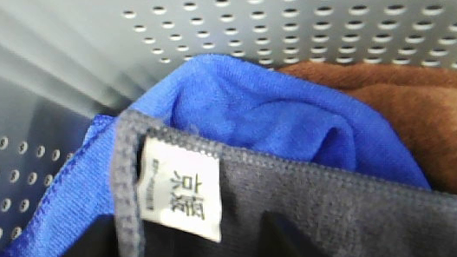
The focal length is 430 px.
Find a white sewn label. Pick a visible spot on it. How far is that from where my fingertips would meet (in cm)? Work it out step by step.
Where the fingertips would meet: at (187, 244), depth ≈ 12.1 cm
White sewn label: at (178, 187), depth ≈ 12.4 cm
Forward = object depth - fingertip depth = 12.4 - 12.1 = 0.3 cm
Right of the fingertips ≈ -0.3 cm
Down from the fingertips ≈ -1.5 cm
Total distance = √(forward² + right² + down²) = √(0.3² + (-0.3)² + (-1.5)²) = 1.6 cm
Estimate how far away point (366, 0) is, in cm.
12.2
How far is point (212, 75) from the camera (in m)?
0.165
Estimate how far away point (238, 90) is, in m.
0.164
